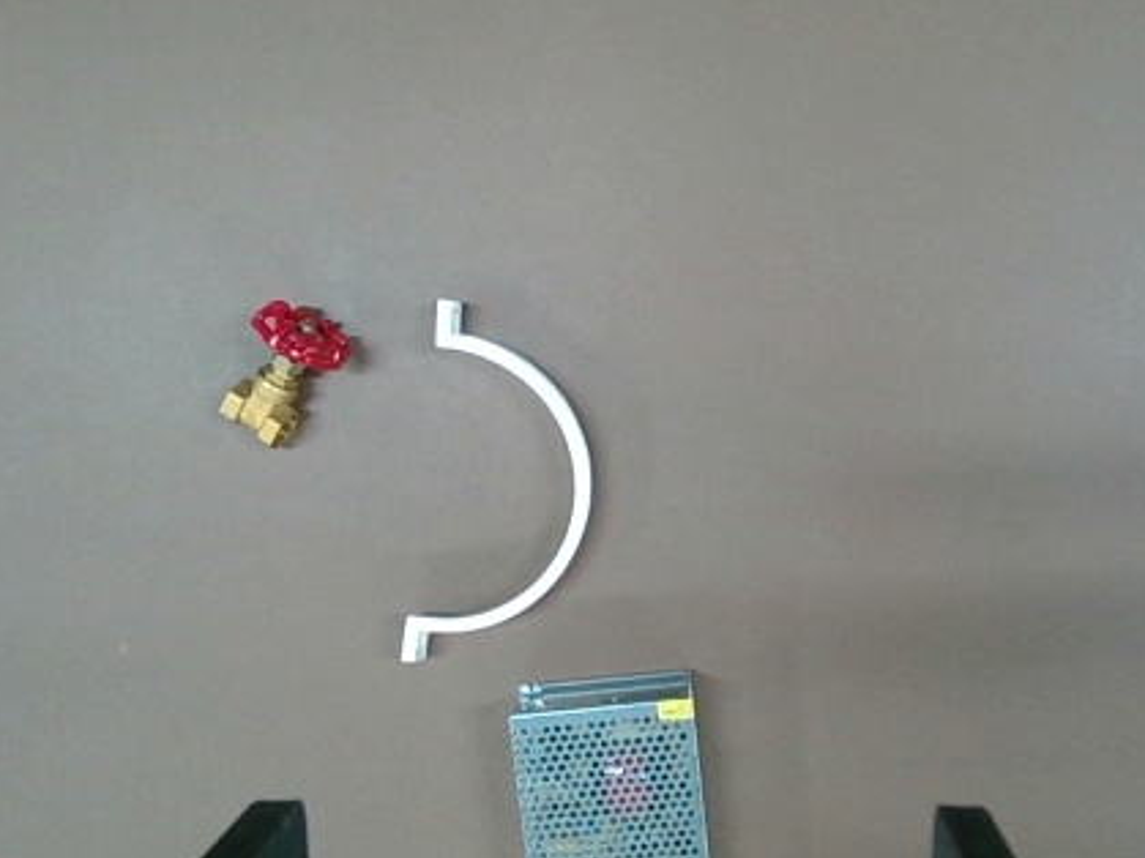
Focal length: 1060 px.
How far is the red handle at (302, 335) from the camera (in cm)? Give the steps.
True span ≈ 4.9 cm
Endpoints: (261, 310), (345, 361)
Apparent span = sqrt((345 - 261)^2 + (361 - 310)^2) = 98 px
Depth = focal length * true span / apparent span = 1060 * 4.9 / 98 = 53.0 cm
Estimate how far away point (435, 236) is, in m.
0.582
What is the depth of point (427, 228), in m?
0.582
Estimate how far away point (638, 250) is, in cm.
58.3
